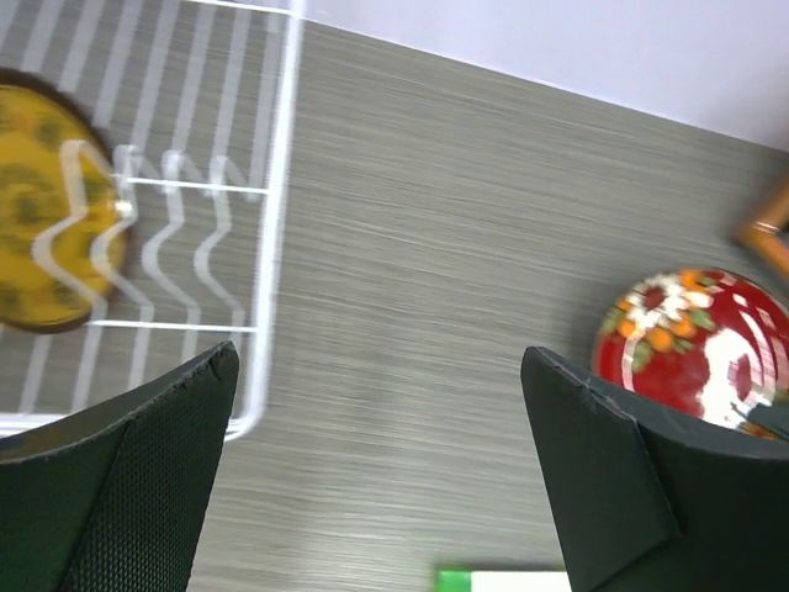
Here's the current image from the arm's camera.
> In the approach direction, what's the distance between the fingertips and the red plate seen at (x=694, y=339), in mm? Roughly is fine. Answer in a sentence.
I'd say 123 millimeters.
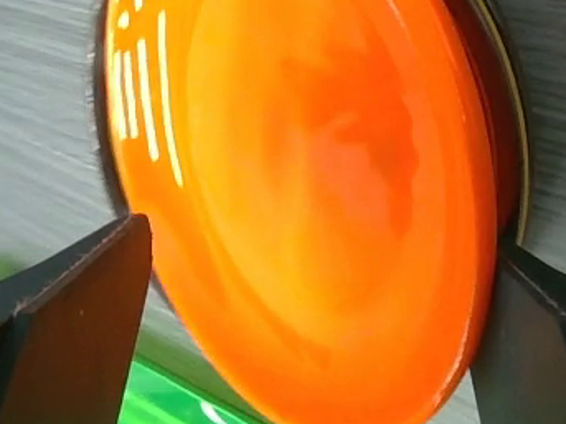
> In the approach direction, what's the distance between the fingertips and the orange plate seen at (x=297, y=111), in mm? Roughly is fine. Answer in a sentence.
I'd say 30 millimeters.
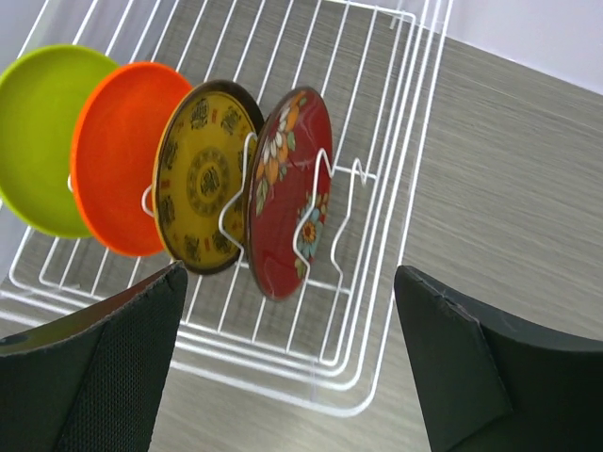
> In the approach direction, what's the distance between the fingertips and the orange plate seen at (x=124, y=117), in mm? Roughly is fine. Answer in a sentence.
I'd say 146 millimeters.
